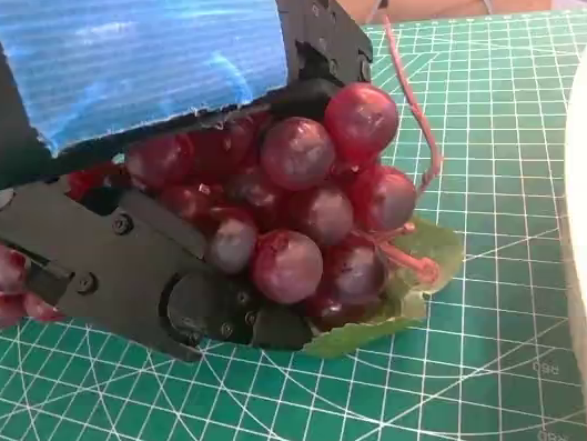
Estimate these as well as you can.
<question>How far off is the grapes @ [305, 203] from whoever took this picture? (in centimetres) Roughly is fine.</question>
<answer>That's 11 centimetres.</answer>
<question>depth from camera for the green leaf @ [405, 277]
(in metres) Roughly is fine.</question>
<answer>I'd estimate 0.13 metres.</answer>
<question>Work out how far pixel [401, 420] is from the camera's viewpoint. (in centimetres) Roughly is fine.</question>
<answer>Close to 11 centimetres.</answer>
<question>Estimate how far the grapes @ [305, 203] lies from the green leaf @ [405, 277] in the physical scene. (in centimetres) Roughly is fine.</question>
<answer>Just about 4 centimetres.</answer>
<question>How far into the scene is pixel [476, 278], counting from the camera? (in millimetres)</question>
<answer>137 millimetres from the camera.</answer>
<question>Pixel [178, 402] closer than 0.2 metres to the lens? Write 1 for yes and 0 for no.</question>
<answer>1</answer>
